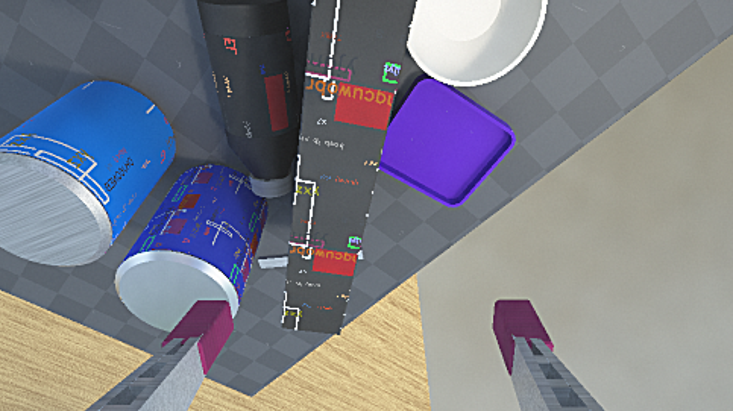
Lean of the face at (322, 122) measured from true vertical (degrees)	90
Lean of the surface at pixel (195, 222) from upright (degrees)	0
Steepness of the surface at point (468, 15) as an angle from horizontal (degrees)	0
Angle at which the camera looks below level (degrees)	56
